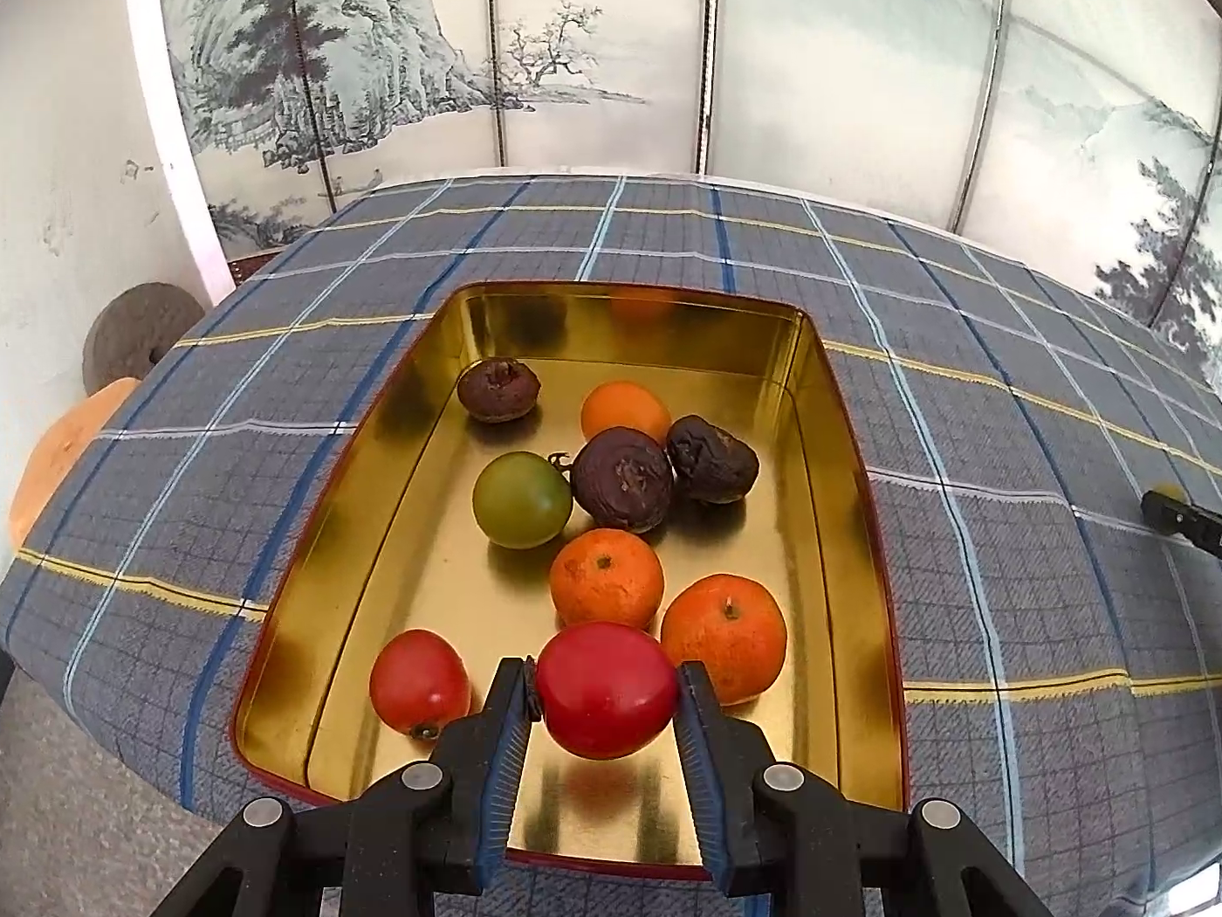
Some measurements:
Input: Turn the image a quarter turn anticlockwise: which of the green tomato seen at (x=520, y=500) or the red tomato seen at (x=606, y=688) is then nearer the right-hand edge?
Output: the red tomato
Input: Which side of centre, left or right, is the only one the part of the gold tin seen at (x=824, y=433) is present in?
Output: right
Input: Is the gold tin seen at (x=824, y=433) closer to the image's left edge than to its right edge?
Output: no
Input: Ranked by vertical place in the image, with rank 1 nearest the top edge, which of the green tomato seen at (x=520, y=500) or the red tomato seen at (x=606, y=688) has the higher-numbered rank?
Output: the red tomato
